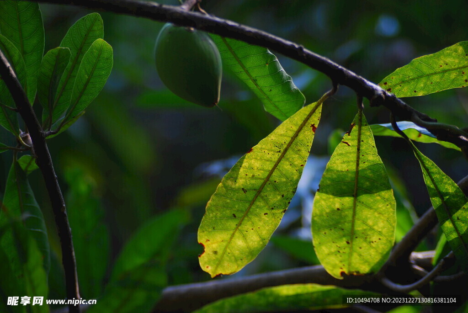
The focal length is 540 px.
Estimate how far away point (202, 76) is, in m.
0.406
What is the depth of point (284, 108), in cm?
43.6
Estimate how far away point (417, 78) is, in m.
0.405
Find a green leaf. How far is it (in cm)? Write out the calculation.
Pixel: (255, 195)
Edges: (208, 271), (316, 102)
Apparent size = sqrt((316 - 208)**2 + (271 - 102)**2) = 201 px
True size ~ 15.0 cm
Distance = focal length * true size / apparent size = 540 * 15.0 / 201 = 40.3 cm
